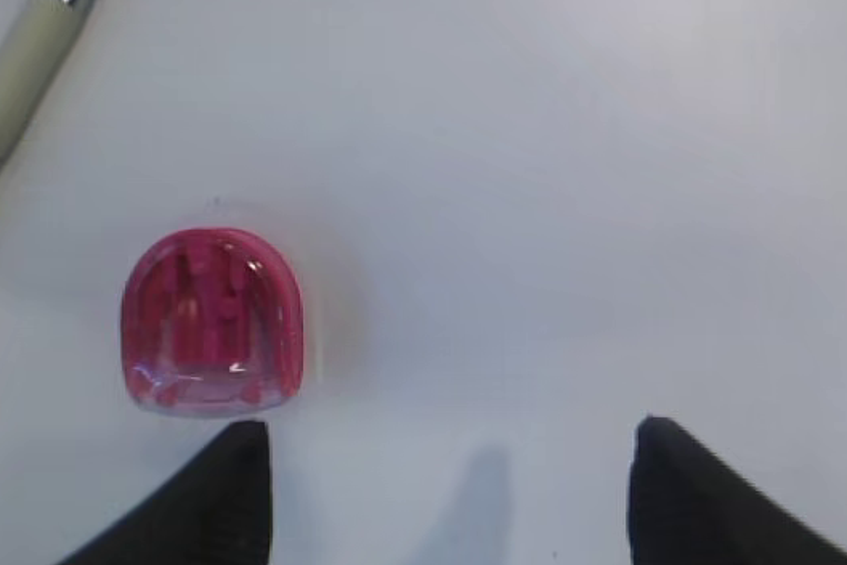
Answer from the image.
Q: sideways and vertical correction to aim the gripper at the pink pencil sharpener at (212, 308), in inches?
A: 2.0 in left and 0.1 in up should do it.
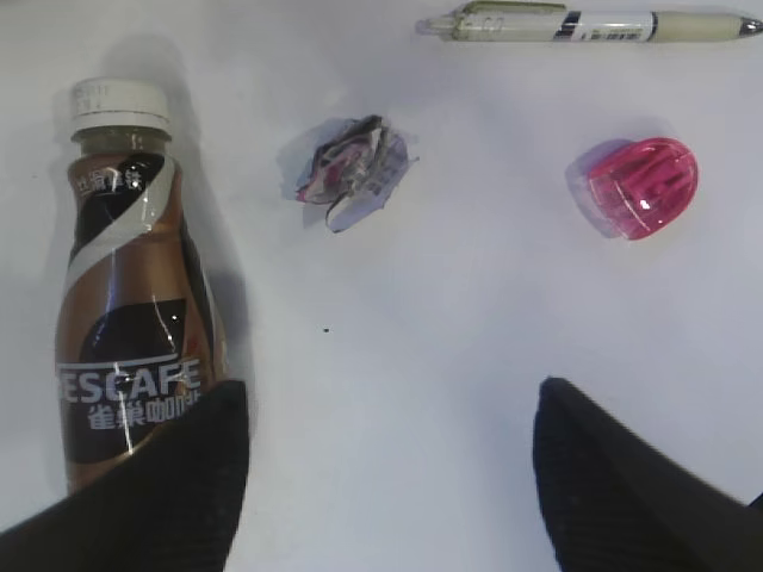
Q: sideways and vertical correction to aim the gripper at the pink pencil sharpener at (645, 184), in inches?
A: 4.2 in right and 0.6 in up should do it.
